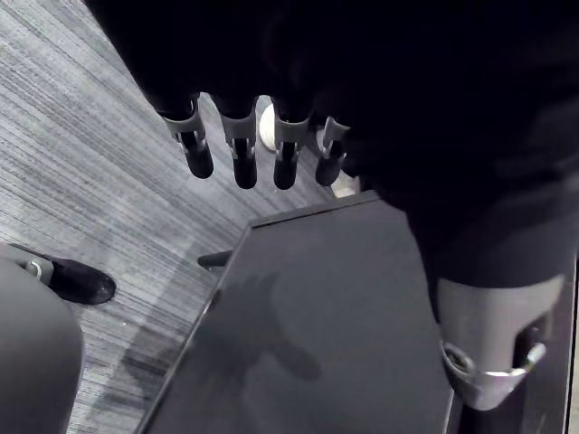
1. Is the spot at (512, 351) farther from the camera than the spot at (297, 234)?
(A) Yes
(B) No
B
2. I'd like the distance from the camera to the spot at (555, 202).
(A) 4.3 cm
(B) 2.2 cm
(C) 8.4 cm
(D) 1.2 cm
A
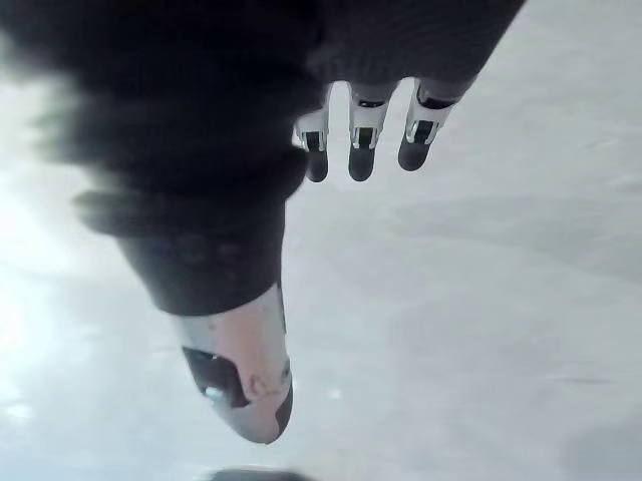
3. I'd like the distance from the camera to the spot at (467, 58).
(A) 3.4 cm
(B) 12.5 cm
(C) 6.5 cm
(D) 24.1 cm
C
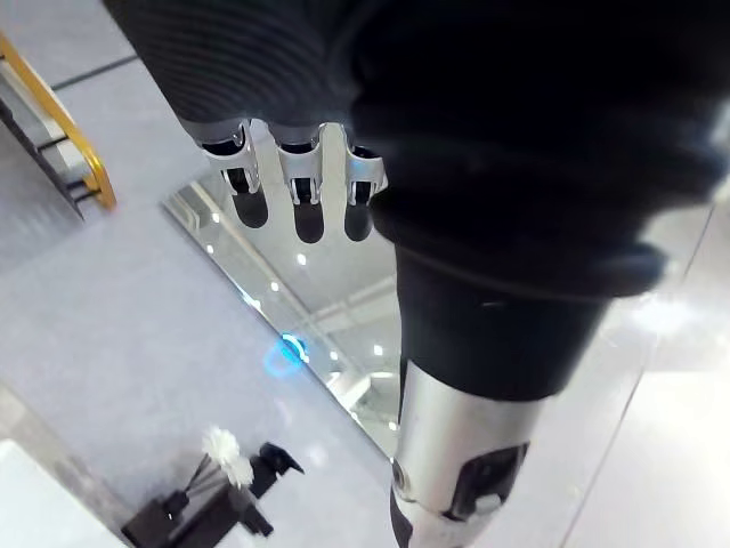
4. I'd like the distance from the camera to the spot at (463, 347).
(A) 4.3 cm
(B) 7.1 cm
B
